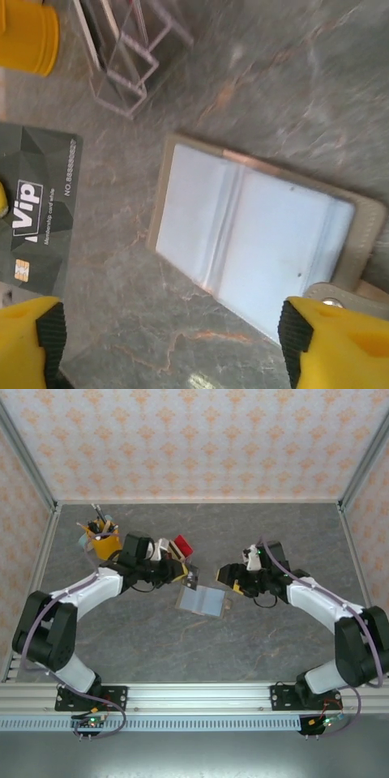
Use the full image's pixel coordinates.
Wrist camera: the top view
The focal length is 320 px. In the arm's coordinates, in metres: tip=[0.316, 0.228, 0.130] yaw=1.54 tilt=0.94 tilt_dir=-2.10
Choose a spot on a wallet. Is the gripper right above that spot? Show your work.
Wallet: at (252, 231)
Going straight down, the gripper lands at: (330, 253)
Error right in the picture: about -0.047 m
Error up in the picture: about 0.005 m
Picture right, in the arm's axes = (cos(yaw), sin(yaw)) = (cos(1.54), sin(1.54)) = (0.031, 1.000)
Picture up, in the arm's axes = (-sin(yaw), cos(yaw)) = (-1.000, 0.031)
Move = error right * picture right + error up * picture up = -0.047 * (0.031, 1.000) + 0.005 * (-1.000, 0.031) = (-0.006, -0.047) m
Target = tip + move = (0.316, 0.228) + (-0.006, -0.047) = (0.310, 0.181) m
Distance to move = sqrt((-0.006)^2 + (-0.047)^2) = 0.047 m
Lined up (within 0.02 m)? 0.047 >= 0.02, so no
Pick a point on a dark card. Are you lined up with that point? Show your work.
Dark card: at (30, 207)
Going straight down, the gripper lands at: (330, 253)
Error right in the picture: about -0.100 m
Error up in the picture: about 0.023 m
Picture right, in the arm's axes = (cos(yaw), sin(yaw)) = (cos(1.54), sin(1.54)) = (0.031, 1.000)
Picture up, in the arm's axes = (-sin(yaw), cos(yaw)) = (-1.000, 0.031)
Move = error right * picture right + error up * picture up = -0.100 * (0.031, 1.000) + 0.023 * (-1.000, 0.031) = (-0.026, -0.099) m
Target = tip + move = (0.316, 0.228) + (-0.026, -0.099) = (0.290, 0.129) m
Distance to move = sqrt((-0.026)^2 + (-0.099)^2) = 0.102 m
Lined up (within 0.02 m)? 0.102 >= 0.02, so no
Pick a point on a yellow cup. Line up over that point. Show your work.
Yellow cup: at (6, 32)
Going straight down, the gripper lands at: (330, 253)
Error right in the picture: about -0.350 m
Error up in the picture: about 0.207 m
Picture right, in the arm's axes = (cos(yaw), sin(yaw)) = (cos(1.54), sin(1.54)) = (0.031, 1.000)
Picture up, in the arm's axes = (-sin(yaw), cos(yaw)) = (-1.000, 0.031)
Move = error right * picture right + error up * picture up = -0.350 * (0.031, 1.000) + 0.207 * (-1.000, 0.031) = (-0.218, -0.344) m
Target = tip + move = (0.316, 0.228) + (-0.218, -0.344) = (0.098, -0.116) m
Distance to move = sqrt((-0.218)^2 + (-0.344)^2) = 0.407 m
Lined up before the move (within 0.02 m)? 0.407 >= 0.02, so no
